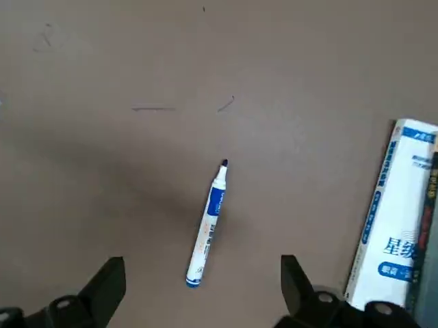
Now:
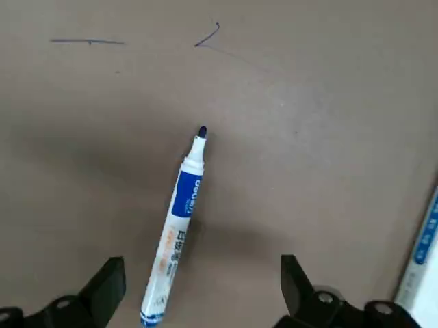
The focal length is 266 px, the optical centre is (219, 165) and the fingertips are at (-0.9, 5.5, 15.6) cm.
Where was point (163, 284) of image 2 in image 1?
[201, 259]
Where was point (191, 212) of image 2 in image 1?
[218, 213]
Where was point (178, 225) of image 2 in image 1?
[211, 221]
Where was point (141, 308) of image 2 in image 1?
[186, 275]
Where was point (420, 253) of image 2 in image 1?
[365, 237]
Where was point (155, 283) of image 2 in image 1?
[196, 258]
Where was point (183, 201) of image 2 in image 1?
[214, 206]
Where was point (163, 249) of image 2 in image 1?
[201, 235]
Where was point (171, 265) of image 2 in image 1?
[206, 246]
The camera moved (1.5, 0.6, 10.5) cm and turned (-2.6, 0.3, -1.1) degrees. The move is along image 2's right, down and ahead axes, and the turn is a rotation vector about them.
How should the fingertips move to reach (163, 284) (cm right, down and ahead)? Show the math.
Match in image 1: (201, 259)
Lens distortion: small
Without the rotation = (201, 259) rotated by (2.6, -0.3, 1.1) degrees = (198, 245)
Disparity in y = 245 − 284 = -39 px
Pixels from centre = 245 − 165 = 80 px
Depth = (focal length × move down − pixels from centre × move ahead) ÷ disparity = (266 × 0.6 − 80 × 10.5) ÷ (-39) = (159.6 − 840) ÷ (-39) = -680.4 ÷ (-39) = 17.4 cm
Right of the camera = (x − centre x) × depth ÷ focal length = (163 − 219) × 17.4 ÷ 266 = -3.7 cm
Down from the camera = (y − centre y) × depth ÷ focal length = (284 − 165) × 17.4 ÷ 266 = 7.8 cm
Offset = (right, down, depth) − fingertips = (-3.7, 7.8, 17.4) − (-0.9, 5.5, 15.6) = (-2.8, 2.3, 1.8) cm
If I closed now, would that point be between the fingertips? no
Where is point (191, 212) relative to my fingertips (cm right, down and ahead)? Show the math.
Match in image 1: (218, 213)
Lens distortion: small
Without the rotation = (218, 213) rotated by (2.6, -0.3, 1.1) degrees = (216, 201)
Disparity in x = 216 − 191 = 25 px
Pixels from centre = 216 − 219 = -3 px
Depth = (focal length × move right − pixels from centre × move ahead) ÷ disparity = (266 × 1.5 − (-3) × 10.5) ÷ 25 = (399 − (-31.5)) ÷ 25 = 430.5 ÷ 25 = 17.2 cm
Right of the camera = (x − centre x) × depth ÷ focal length = (191 − 219) × 17.2 ÷ 266 = -1.8 cm
Down from the camera = (y − centre y) × depth ÷ focal length = (212 − 165) × 17.2 ÷ 266 = 3.0 cm
Offset = (right, down, depth) − fingertips = (-1.8, 3.0, 17.2) − (-0.9, 5.5, 15.6) = (-0.9, -2.5, 1.6) cm
If I closed now, would that point be between the fingertips? no
